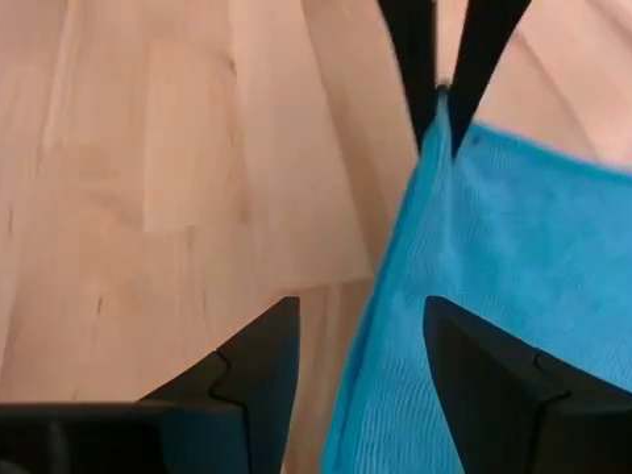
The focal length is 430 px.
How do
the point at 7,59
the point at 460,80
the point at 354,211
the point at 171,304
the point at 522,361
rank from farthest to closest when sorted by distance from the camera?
the point at 7,59 → the point at 354,211 → the point at 171,304 → the point at 460,80 → the point at 522,361

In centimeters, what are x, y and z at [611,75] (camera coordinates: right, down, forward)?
(18.6, -10.1, 25.9)

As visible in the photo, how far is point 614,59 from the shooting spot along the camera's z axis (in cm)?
26.7

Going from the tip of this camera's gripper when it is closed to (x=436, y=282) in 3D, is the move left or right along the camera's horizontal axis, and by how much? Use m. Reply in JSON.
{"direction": "right", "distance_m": 0.036}

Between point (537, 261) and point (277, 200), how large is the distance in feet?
0.391

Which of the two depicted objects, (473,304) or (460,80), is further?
(473,304)

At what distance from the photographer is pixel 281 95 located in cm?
22.8

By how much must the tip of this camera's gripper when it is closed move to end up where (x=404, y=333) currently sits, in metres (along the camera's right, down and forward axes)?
(0.020, 0.018, 0.054)

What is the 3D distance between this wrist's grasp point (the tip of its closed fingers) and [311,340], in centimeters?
6.0

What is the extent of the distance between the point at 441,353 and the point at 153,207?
0.140 m

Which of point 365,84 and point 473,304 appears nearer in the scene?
point 473,304

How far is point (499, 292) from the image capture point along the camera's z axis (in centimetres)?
17.6

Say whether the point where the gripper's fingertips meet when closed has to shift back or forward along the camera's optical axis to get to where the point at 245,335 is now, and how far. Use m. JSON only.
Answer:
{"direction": "back", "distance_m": 0.028}

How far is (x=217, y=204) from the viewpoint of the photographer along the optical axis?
0.190 meters

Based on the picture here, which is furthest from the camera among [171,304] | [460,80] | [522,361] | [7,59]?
[7,59]

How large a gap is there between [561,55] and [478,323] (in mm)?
255

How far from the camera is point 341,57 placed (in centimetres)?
24.9

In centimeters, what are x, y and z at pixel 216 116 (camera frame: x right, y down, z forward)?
(-5.0, -6.1, 21.8)

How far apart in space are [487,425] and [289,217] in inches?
5.07

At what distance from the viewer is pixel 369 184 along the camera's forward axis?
20.2 cm

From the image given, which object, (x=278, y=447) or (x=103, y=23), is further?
(x=103, y=23)

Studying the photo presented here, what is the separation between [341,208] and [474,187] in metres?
0.066

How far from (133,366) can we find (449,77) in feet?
0.729

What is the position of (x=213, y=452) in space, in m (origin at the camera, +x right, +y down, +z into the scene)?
(-0.012, 0.026, 0.051)

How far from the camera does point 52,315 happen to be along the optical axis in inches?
6.32

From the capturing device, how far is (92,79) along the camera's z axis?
0.225 meters

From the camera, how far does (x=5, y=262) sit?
0.557 ft
